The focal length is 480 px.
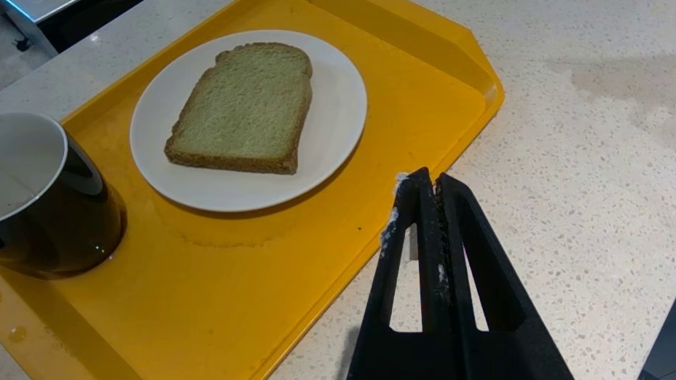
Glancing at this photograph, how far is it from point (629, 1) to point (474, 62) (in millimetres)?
218

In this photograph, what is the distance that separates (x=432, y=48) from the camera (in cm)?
45.3

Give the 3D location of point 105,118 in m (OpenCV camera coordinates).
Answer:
(-0.209, -0.065, 0.459)

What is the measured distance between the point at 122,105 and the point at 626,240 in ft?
1.479

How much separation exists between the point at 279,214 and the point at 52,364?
6.87 inches

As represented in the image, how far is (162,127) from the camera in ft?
1.396

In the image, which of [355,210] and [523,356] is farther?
[355,210]

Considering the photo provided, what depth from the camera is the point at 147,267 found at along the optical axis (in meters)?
0.371

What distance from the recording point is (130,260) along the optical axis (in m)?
0.376

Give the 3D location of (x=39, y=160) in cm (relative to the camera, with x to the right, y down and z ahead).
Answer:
(-20.8, -2.0, 35.8)

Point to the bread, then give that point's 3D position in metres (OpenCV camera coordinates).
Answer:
(243, 109), at (-0.077, -0.067, 0.410)

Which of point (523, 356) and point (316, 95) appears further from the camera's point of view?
point (316, 95)

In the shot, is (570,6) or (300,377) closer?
(300,377)

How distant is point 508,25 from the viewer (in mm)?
484

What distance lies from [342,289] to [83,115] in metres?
0.289

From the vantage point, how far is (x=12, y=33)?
1.888 metres

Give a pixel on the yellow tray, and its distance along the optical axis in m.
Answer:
[229, 288], 0.355 m

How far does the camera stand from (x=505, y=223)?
0.359 m

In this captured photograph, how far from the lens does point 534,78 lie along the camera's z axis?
439 millimetres
